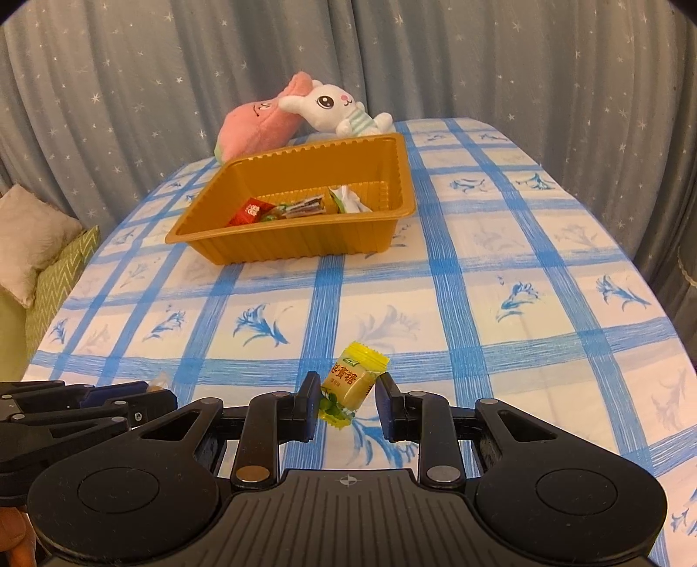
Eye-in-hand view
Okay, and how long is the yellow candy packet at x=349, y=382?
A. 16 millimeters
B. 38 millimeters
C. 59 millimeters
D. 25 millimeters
B
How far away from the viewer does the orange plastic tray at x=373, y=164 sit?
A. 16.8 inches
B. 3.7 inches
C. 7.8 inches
A
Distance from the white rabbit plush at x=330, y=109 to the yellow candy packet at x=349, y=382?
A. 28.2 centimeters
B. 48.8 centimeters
B
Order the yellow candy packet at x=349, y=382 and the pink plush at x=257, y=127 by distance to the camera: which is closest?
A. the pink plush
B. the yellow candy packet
B
